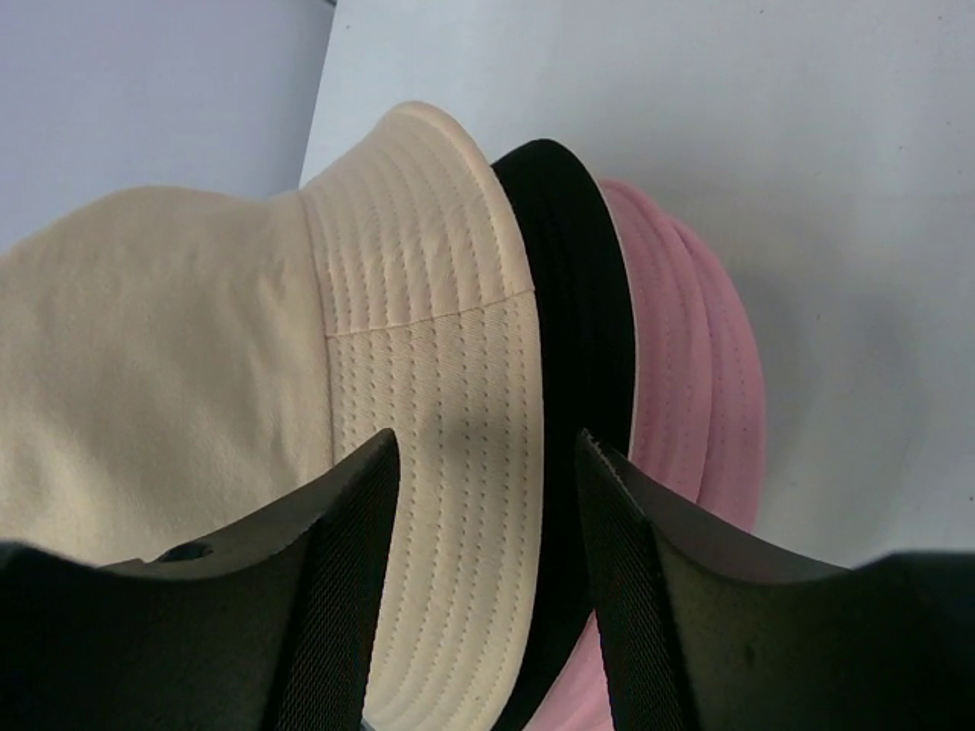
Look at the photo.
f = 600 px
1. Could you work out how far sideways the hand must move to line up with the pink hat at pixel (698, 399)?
2.6 in to the right
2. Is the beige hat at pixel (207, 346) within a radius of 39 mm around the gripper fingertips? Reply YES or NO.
NO
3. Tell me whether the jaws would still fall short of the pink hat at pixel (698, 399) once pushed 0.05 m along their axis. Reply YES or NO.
NO
